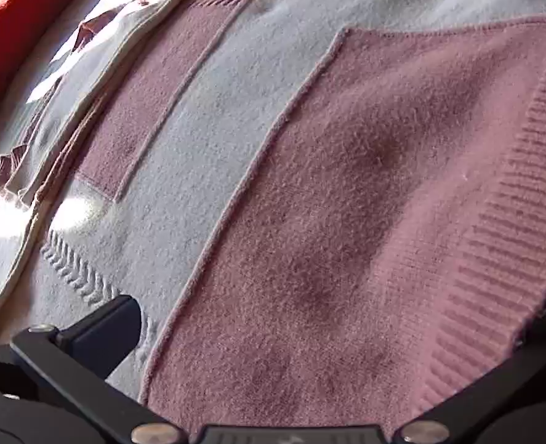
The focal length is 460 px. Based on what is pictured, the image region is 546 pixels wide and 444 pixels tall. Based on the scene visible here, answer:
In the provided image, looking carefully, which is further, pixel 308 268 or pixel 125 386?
pixel 125 386

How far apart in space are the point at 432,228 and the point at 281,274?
0.213 feet

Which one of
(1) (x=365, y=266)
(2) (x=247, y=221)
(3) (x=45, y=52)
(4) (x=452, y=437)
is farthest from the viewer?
(3) (x=45, y=52)

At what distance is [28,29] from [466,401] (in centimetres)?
81.8

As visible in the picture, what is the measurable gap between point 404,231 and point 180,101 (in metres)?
0.183

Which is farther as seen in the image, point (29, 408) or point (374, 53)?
point (374, 53)

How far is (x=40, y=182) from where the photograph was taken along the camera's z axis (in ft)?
1.165

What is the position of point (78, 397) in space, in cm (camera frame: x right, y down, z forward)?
(-3.3, 3.0, 7.0)

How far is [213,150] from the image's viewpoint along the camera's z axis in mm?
248

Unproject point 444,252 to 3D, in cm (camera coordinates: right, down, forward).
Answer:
(6.1, 1.2, 15.7)

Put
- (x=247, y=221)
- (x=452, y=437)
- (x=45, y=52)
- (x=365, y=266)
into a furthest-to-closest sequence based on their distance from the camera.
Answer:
(x=45, y=52) > (x=247, y=221) > (x=365, y=266) > (x=452, y=437)

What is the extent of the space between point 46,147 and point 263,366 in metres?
0.315

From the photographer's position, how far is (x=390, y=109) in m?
0.196

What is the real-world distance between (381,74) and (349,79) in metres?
0.017

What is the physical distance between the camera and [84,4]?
0.632 meters

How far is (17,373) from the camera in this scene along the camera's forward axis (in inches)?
3.35

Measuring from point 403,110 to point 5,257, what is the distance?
13.31 inches

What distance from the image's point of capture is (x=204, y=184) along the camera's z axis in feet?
0.786

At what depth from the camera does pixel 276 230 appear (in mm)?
203

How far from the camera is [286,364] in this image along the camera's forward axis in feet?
0.568

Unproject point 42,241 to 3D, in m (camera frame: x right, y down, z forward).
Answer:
(-0.176, 0.017, 0.320)

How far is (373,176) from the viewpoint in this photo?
0.187 meters

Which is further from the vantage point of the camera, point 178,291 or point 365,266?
point 178,291
